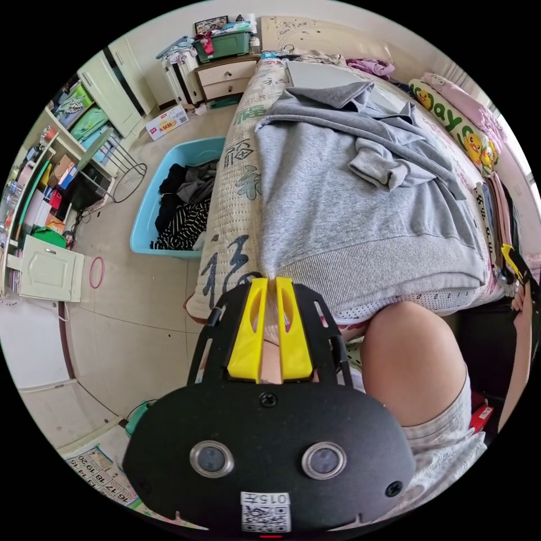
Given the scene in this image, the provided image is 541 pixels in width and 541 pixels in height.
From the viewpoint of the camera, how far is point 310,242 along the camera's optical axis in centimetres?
17.9

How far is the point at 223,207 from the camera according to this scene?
0.219 metres

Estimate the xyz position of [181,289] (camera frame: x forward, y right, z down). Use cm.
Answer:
(70.2, -44.9, 6.9)

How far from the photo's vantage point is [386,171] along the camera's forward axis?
17.5cm

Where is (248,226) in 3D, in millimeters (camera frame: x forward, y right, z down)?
(198, -31, -63)

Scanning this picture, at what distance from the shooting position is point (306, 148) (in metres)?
0.211

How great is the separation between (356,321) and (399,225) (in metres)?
0.153

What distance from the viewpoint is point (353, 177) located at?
0.198 meters

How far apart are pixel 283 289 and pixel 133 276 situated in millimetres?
1024

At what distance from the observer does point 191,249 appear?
1.848 ft

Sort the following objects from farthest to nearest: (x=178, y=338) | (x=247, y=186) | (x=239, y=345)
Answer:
(x=178, y=338), (x=247, y=186), (x=239, y=345)

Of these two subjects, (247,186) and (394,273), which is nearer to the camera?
(394,273)

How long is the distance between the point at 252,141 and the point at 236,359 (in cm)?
34.5

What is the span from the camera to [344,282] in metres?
0.171

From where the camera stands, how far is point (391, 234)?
17.8cm

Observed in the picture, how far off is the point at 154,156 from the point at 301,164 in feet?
4.852

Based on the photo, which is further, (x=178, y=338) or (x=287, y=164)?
(x=178, y=338)

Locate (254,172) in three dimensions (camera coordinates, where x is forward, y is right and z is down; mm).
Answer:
(221, -29, -165)

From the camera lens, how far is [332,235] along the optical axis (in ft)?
0.585

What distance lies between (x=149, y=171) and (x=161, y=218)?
0.805 meters

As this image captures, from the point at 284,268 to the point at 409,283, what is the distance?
0.178 meters

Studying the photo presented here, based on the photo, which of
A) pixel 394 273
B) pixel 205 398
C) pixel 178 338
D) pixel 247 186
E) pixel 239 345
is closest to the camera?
pixel 205 398

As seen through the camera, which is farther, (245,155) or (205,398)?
(245,155)
